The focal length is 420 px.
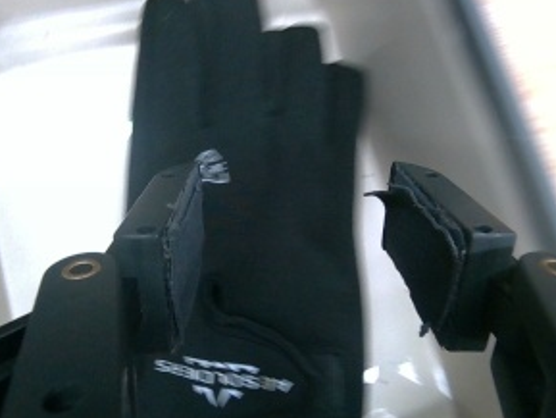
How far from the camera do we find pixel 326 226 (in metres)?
0.17

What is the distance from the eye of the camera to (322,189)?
0.17 meters

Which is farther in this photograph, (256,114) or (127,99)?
(127,99)

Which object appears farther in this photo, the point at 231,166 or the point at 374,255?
the point at 374,255

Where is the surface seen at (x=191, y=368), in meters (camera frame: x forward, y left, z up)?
(0.153, 0.032, -0.059)

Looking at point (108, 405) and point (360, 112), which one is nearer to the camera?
point (108, 405)

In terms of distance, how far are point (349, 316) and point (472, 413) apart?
0.244 feet

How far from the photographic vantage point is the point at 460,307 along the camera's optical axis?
8.1 cm

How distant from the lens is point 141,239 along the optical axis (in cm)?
7.5

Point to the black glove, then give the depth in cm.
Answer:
[245,166], 16.8 cm

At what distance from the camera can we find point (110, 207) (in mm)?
188

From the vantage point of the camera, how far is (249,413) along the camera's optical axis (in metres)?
0.15

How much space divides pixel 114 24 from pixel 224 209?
0.12m

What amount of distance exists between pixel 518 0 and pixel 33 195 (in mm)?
288

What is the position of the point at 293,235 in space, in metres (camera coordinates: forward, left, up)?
(0.167, -0.006, -0.011)

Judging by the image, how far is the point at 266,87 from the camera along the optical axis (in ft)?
0.57

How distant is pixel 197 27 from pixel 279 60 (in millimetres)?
38

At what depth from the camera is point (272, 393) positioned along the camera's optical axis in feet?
0.50
